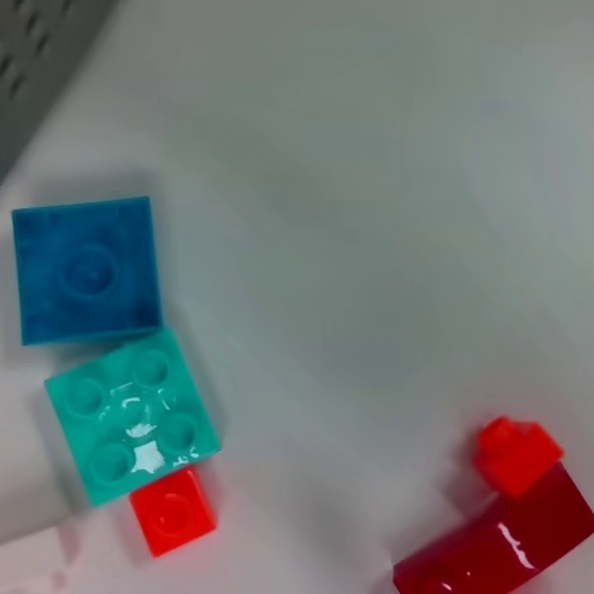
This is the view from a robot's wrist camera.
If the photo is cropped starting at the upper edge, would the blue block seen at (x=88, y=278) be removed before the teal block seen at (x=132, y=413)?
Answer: Yes
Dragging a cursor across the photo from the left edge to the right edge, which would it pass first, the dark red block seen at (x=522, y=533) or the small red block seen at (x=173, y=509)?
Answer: The small red block
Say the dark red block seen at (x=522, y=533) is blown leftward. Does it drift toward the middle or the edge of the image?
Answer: The middle
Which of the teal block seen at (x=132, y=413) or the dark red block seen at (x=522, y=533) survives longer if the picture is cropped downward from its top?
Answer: The dark red block
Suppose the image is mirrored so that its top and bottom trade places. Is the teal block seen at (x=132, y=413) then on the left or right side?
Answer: Left
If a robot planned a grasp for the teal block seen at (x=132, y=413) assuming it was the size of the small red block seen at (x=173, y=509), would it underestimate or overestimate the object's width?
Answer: Underestimate
